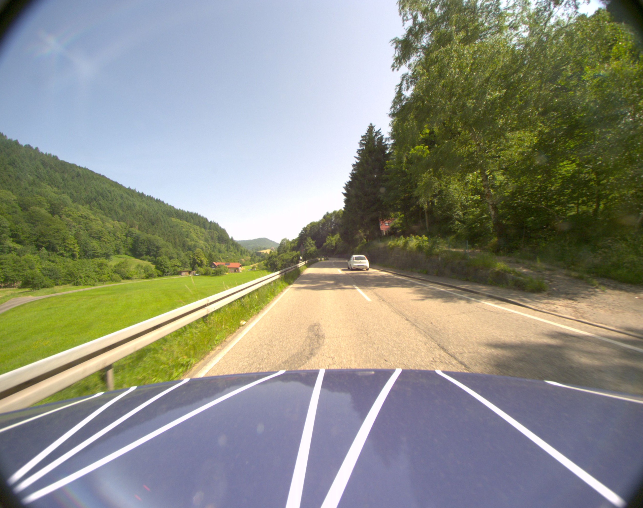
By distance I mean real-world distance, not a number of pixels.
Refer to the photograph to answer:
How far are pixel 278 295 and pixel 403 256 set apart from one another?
553 inches

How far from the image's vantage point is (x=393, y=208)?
36.6 m

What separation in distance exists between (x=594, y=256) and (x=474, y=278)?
398cm

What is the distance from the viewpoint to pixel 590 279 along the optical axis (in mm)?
8021

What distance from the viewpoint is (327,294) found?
950 cm

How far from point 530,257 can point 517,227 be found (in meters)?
4.09

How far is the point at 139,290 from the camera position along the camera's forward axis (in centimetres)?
7200

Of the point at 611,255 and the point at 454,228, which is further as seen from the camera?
the point at 454,228

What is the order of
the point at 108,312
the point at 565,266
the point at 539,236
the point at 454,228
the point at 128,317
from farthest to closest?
the point at 108,312, the point at 128,317, the point at 454,228, the point at 539,236, the point at 565,266

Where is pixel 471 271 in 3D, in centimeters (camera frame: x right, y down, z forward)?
(701, 70, 1062)

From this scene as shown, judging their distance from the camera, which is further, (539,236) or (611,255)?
(539,236)

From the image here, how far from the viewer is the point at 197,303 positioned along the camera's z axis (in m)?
46.4

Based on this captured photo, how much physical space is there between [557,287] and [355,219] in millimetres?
31116

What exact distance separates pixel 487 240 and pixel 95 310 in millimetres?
64031

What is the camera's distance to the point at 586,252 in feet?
30.1

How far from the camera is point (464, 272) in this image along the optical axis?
11217 mm

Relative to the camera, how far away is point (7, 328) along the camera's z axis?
33.7 m

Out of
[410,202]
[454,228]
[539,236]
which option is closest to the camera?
[539,236]

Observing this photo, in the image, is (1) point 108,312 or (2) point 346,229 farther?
(2) point 346,229

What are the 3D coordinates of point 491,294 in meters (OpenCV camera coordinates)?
(5.89, 1.32, 7.89)

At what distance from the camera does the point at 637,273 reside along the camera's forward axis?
723cm

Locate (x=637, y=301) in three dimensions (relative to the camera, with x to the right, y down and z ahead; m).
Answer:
(8.15, 1.17, 5.84)

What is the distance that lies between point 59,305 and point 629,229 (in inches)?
3276
